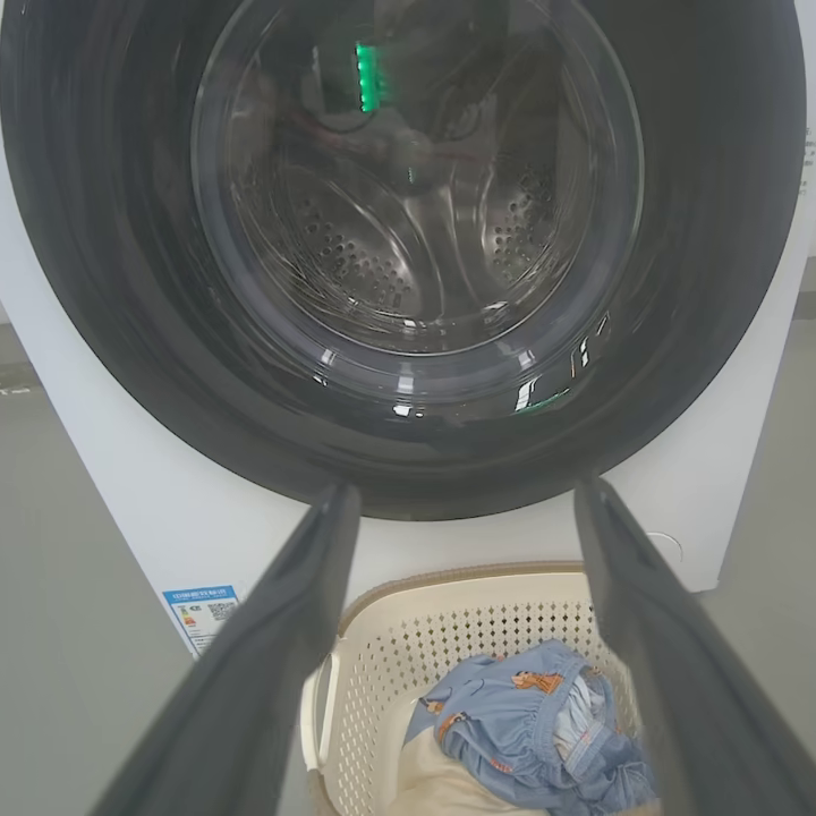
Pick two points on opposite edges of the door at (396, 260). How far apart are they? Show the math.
Actual size ≈ 46.4 cm
Opposite edges: (39, 260), (776, 260)
Apparent size = 776 − 39 = 737 px
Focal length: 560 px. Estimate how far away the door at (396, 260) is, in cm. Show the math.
Distance from the camera = focal length × actual size / apparent size = 560 × 46.4 / 737 = 35.3 cm
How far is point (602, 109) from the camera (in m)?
0.360
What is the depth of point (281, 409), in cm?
40.1
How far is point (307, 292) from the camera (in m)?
0.420
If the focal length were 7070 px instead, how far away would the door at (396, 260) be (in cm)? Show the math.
Distance from the camera = focal length × actual size / apparent size = 7070 × 46.4 / 737 = 445.1 cm
